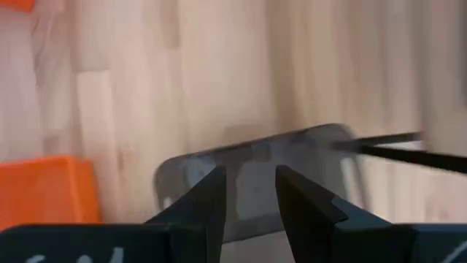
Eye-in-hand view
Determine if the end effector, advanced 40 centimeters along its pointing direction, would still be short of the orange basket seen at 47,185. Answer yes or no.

No

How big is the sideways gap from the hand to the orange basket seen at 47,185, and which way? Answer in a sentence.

The left-right offset of the orange basket seen at 47,185 with respect to the end effector is 24.2 centimeters left.

